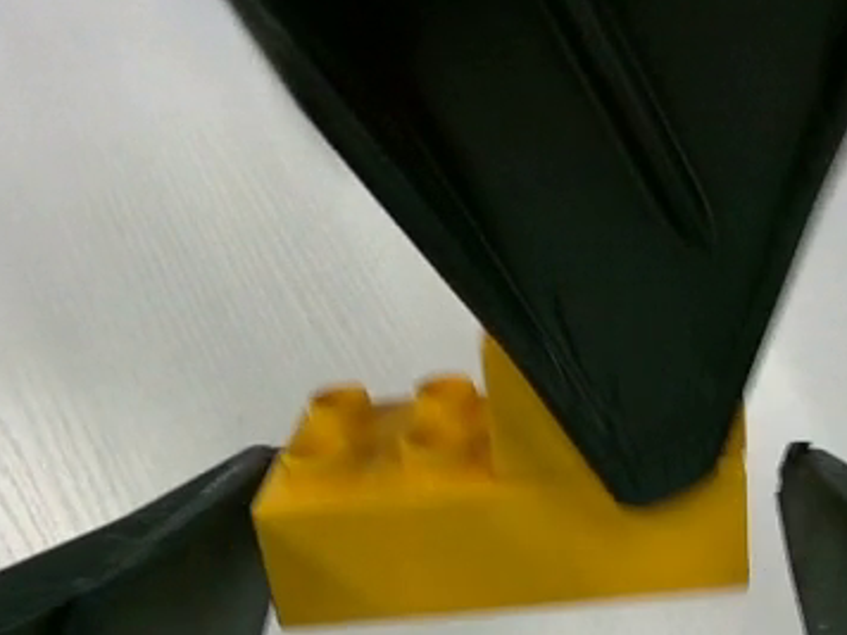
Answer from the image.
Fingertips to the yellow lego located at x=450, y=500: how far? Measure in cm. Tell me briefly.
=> approx 3.1 cm
